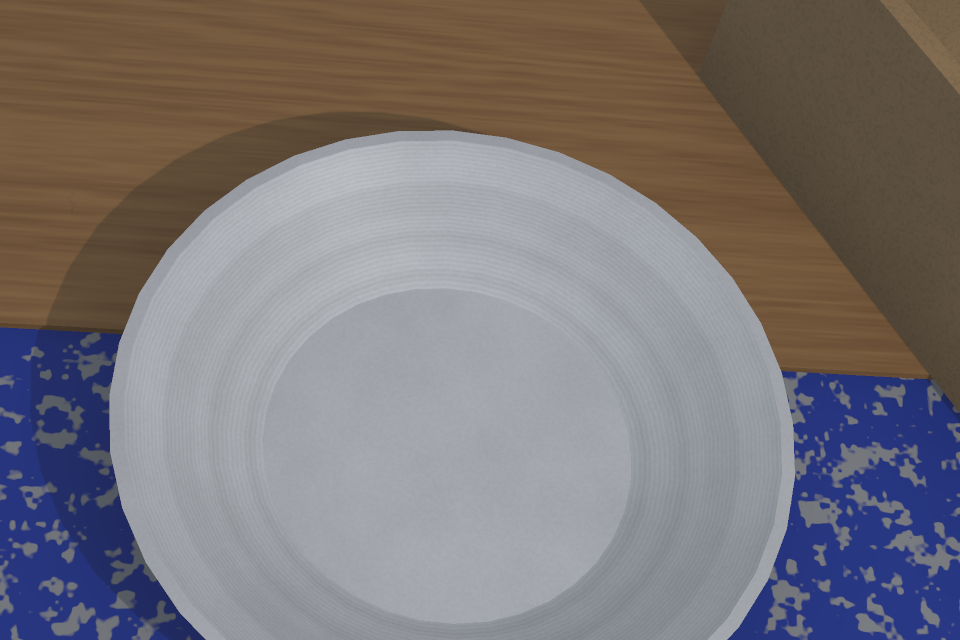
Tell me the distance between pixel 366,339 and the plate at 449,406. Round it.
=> 1 inch
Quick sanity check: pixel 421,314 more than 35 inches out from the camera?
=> no
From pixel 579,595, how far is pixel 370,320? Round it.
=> 3 inches
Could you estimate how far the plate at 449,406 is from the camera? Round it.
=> 16 inches
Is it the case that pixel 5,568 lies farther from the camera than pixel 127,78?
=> no
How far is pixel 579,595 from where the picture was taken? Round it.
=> 16 inches
